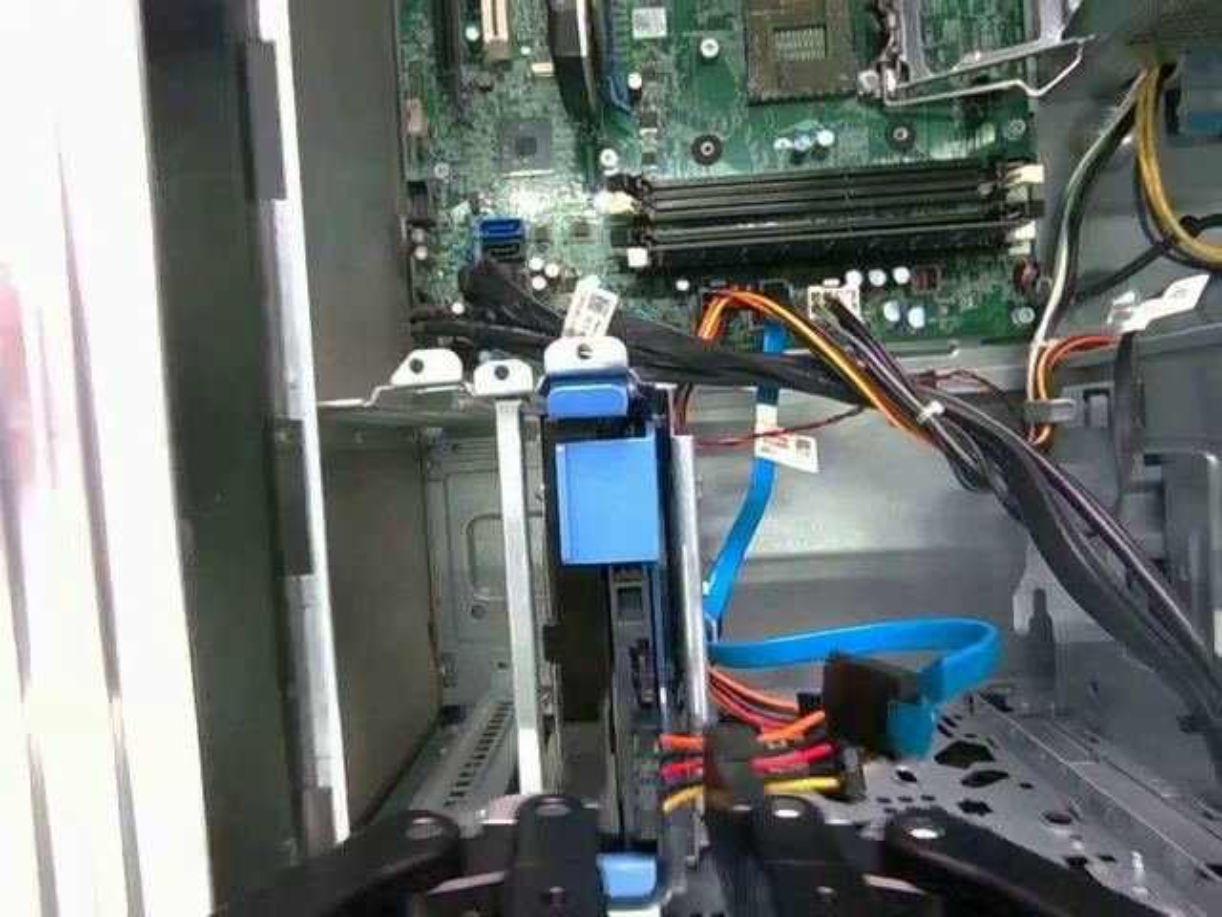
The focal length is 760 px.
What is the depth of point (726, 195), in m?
0.291
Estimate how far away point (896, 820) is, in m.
0.112
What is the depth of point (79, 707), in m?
0.336
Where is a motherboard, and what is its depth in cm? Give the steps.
Pixel: (673, 151)
Endpoints: (405, 170), (1037, 170)
Span in pixels = 1037 - 405 = 632 px
Actual span ≈ 23.9 cm
Depth = focal length × actual span / span in pixels = 760 × 23.9 / 632 = 28.7 cm
